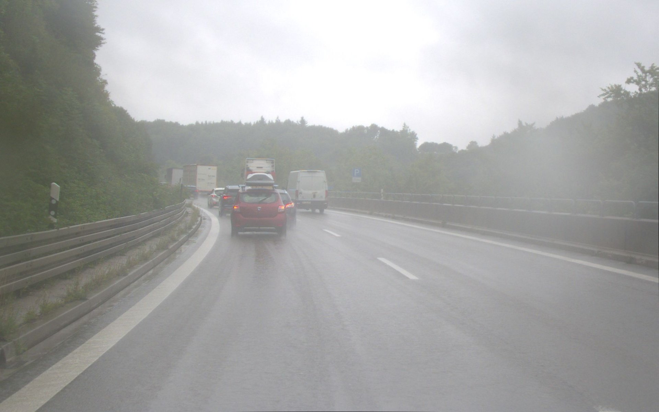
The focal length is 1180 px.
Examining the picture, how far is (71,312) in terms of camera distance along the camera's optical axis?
13352 millimetres

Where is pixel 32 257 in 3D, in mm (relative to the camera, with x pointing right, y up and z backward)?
(-4098, -771, -16355)

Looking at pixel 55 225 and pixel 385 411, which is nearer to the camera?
pixel 385 411

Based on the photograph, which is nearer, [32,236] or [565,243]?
[32,236]

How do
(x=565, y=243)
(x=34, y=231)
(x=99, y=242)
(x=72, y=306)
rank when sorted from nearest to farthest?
(x=72, y=306) → (x=34, y=231) → (x=99, y=242) → (x=565, y=243)

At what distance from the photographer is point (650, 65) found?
51889 mm

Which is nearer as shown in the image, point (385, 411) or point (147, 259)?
point (385, 411)

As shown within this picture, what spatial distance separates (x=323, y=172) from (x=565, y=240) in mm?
39093

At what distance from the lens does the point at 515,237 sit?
35.9 m

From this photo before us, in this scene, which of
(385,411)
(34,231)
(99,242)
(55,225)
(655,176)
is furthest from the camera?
(655,176)

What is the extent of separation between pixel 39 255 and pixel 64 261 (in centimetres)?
56

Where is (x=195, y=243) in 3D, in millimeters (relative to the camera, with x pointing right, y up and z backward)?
(-3552, -1120, -31634)

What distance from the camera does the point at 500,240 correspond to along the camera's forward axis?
34.3m

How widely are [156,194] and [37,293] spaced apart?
17382 millimetres

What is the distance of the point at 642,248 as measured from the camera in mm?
25799

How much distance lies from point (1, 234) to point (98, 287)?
2.46 m

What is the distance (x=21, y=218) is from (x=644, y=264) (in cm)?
1307

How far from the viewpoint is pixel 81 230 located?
650 inches

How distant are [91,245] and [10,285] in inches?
231

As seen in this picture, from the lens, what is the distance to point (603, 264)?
24.1m

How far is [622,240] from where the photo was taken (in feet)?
89.8

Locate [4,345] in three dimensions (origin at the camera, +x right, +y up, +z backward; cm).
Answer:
(-291, -129, -1061)

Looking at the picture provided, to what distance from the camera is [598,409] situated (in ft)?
27.1
